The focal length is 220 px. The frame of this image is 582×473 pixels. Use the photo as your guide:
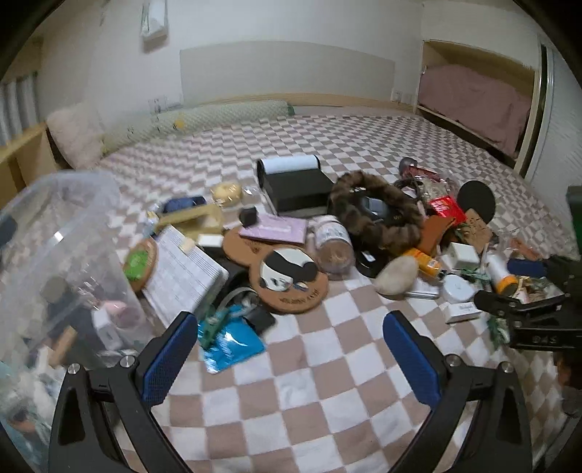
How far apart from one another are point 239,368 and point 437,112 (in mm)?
1549

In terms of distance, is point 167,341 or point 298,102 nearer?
point 167,341

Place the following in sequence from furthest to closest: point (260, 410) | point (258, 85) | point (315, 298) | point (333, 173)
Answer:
point (258, 85), point (333, 173), point (315, 298), point (260, 410)

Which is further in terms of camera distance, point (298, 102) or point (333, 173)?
point (298, 102)

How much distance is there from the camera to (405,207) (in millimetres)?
329

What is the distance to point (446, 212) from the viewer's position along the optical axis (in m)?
0.32

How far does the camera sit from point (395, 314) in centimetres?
9.8

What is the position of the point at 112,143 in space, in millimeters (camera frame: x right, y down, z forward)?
(-775, -471, 672)

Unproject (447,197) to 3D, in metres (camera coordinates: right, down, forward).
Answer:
(0.306, -0.102, 0.344)

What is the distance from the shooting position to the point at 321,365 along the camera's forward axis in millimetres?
206

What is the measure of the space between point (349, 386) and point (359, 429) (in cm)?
4.9

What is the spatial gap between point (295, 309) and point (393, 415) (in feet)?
0.53

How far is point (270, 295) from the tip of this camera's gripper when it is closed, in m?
0.12

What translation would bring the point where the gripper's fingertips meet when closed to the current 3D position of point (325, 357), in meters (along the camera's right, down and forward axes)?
(0.039, 0.078, 0.082)

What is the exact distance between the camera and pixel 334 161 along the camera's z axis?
54.8cm

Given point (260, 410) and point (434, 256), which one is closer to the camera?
point (260, 410)

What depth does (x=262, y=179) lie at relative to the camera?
0.41 m

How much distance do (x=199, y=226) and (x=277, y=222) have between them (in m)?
0.12

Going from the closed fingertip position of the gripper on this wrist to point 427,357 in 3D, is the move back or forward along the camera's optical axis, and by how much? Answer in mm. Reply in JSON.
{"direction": "back", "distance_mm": 65}

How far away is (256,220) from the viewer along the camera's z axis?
0.33 m

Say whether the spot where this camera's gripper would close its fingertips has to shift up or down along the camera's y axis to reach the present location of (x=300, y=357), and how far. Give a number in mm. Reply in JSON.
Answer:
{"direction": "down", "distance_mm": 77}

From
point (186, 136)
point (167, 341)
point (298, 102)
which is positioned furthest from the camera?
point (298, 102)

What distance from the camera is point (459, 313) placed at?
223mm

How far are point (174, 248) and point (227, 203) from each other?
0.510ft

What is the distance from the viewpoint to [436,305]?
25.3cm

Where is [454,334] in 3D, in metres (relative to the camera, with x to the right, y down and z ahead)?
(0.214, 0.109, 0.215)
